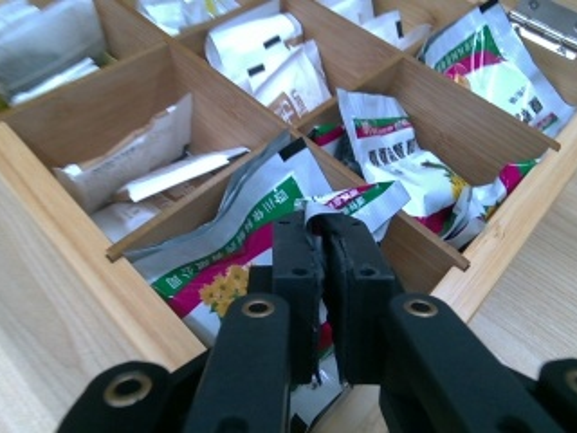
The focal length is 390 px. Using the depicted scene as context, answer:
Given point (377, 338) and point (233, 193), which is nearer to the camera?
point (377, 338)

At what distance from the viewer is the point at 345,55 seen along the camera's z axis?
18.7cm

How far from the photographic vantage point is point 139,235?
10.8cm

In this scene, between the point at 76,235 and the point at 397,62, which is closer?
the point at 76,235

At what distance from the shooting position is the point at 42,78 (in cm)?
17.8

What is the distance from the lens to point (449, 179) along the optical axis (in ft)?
0.499

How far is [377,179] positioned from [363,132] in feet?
0.056

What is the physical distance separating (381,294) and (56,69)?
187 millimetres

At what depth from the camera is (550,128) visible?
0.183m

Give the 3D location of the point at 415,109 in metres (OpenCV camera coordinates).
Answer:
(0.057, -0.048, 0.175)

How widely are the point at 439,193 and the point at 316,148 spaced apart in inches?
1.96

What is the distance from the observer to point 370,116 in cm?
15.3

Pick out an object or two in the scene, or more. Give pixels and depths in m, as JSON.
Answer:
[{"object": "green-and-white sachet", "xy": [258, 211], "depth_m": 0.130}]

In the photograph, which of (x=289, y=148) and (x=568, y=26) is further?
(x=568, y=26)

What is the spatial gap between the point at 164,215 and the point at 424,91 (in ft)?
0.397

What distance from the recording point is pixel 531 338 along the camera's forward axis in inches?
7.16

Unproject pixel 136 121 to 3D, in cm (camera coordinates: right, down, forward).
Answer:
(-6.6, -4.1, 16.9)

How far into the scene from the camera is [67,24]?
17.5cm
